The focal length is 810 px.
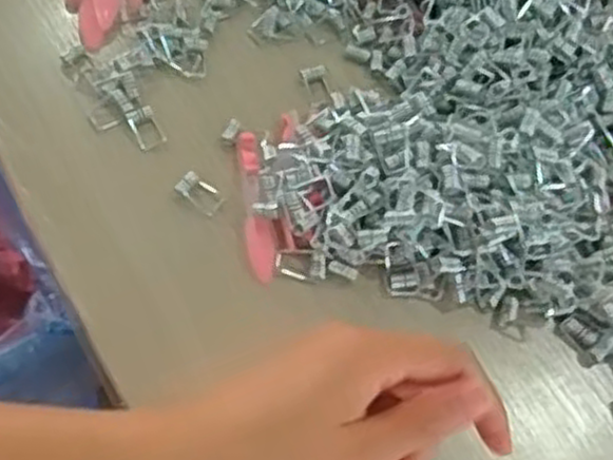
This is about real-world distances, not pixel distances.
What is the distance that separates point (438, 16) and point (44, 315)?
45.5 cm

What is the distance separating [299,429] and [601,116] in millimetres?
255

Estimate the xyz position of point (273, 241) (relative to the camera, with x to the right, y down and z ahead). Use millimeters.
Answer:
(-16, 5, 388)

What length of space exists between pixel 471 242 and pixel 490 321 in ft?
0.130

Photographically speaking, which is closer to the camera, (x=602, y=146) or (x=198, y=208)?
(x=198, y=208)

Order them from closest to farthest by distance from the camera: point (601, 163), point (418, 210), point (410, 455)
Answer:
point (410, 455), point (418, 210), point (601, 163)

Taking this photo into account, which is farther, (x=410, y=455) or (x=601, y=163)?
(x=601, y=163)

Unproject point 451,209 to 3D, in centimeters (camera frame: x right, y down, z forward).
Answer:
(6.6, -1.0, 38.3)

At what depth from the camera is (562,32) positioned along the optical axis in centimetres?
44.6

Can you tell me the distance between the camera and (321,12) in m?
0.462

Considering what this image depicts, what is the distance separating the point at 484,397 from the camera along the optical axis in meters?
0.305

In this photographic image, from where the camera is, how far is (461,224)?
38.4 cm

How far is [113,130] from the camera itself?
407 millimetres

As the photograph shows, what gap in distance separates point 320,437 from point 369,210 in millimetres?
127

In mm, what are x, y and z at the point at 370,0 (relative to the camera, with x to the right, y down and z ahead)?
(36, -131, 465)

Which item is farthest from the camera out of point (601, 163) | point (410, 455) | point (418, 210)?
point (601, 163)

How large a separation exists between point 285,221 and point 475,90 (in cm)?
12.5

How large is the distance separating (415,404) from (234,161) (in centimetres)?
16.3

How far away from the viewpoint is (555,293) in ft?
1.284

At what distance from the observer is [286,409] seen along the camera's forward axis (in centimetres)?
29.7

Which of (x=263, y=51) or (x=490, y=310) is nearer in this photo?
(x=490, y=310)

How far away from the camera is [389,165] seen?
392 millimetres

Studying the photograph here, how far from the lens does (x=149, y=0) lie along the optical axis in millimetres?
444
